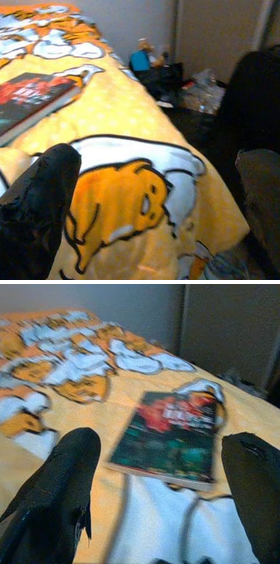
Prompt: In terms of depth, which comes first from the camera: the blanket at (130,192) or the book at (11,105)?
Response: The blanket.

Prompt: In terms of depth, which comes first from the camera: the spot at pixel (151,268) or the spot at pixel (121,214)?
Response: The spot at pixel (121,214).

Prompt: In terms of depth, which comes first from the camera: the spot at pixel (277,155) or the spot at pixel (101,218)?
Response: The spot at pixel (277,155).

